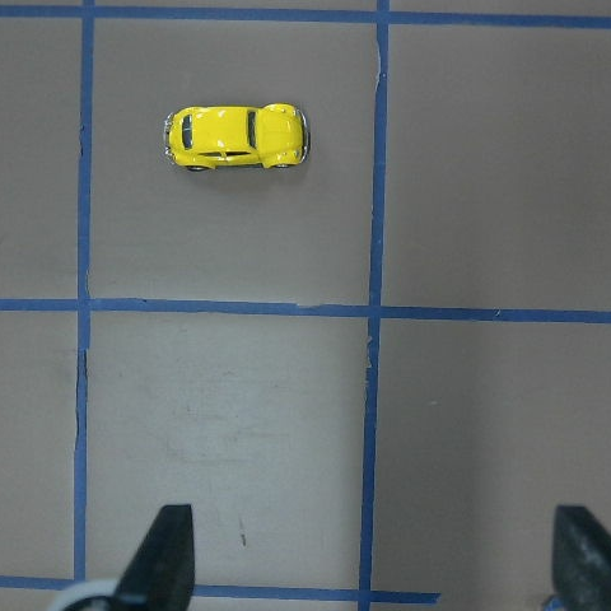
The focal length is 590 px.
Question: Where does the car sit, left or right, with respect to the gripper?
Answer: left

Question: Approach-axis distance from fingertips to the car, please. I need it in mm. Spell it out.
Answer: three hundred six millimetres

